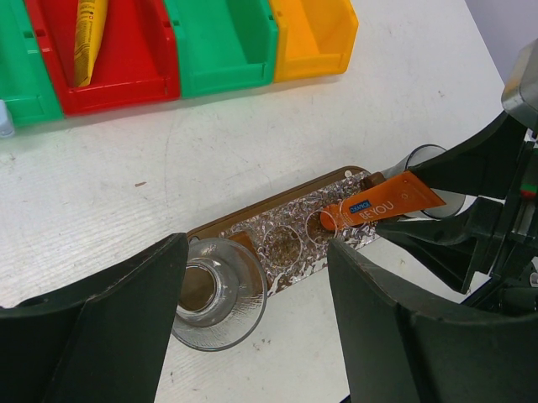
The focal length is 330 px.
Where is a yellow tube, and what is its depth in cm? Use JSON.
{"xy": [90, 50], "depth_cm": 33.7}
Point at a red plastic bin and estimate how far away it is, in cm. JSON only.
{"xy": [137, 70], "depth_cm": 38.5}
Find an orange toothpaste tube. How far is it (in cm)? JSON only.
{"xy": [404, 193], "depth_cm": 28.5}
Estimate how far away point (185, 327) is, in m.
0.257
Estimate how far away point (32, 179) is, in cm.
33.4
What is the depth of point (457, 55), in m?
0.614
